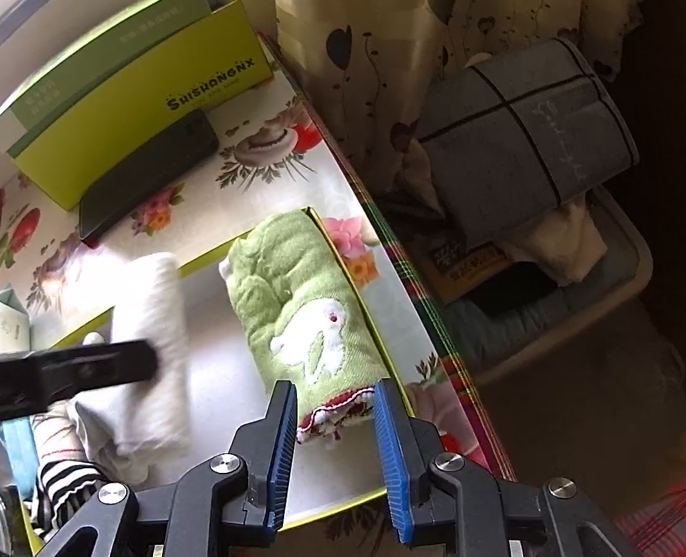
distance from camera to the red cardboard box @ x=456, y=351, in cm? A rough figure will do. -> not in the image
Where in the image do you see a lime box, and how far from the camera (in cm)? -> x=131, y=86, 28 centimeters
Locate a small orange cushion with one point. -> not in frame
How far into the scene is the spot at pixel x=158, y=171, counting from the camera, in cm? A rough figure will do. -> 30
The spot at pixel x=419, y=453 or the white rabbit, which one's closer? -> spot at pixel x=419, y=453
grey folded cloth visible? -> yep
